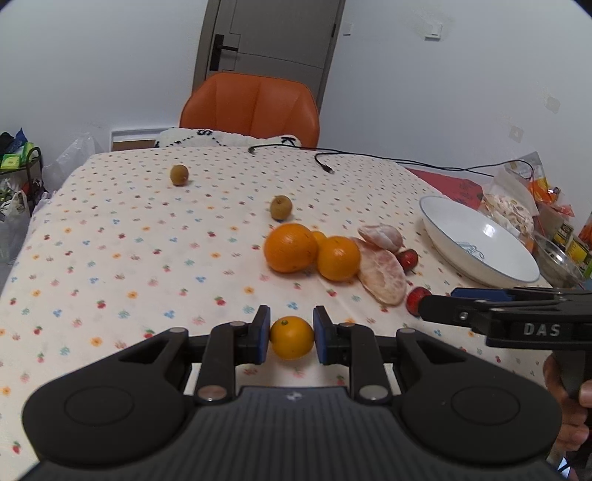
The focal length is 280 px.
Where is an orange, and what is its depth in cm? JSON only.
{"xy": [291, 248], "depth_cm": 21.5}
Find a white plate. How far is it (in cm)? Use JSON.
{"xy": [476, 244], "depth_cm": 36.0}
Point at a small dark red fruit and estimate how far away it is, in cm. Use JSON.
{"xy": [407, 258], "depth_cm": 25.6}
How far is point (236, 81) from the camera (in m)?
0.86
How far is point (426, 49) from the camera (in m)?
0.94
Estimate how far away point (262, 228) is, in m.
0.29
